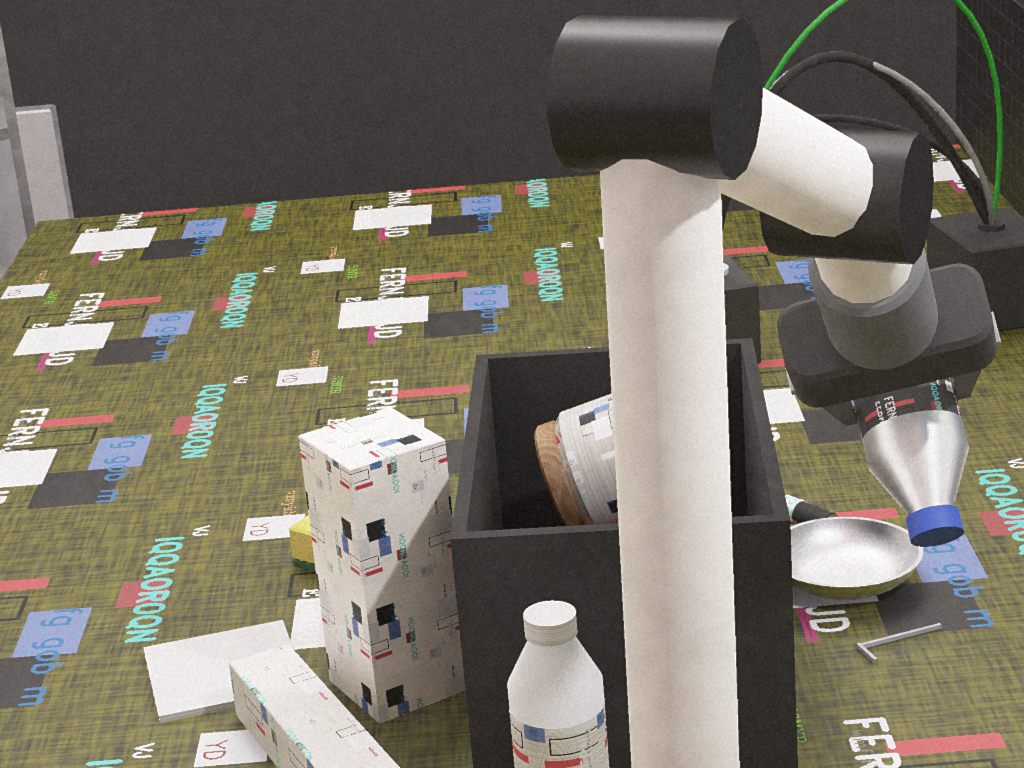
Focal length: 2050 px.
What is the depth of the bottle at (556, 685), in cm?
117.8
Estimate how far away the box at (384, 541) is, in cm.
136.0
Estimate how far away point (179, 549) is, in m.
1.616
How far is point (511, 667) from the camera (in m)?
1.240
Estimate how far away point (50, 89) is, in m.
4.143
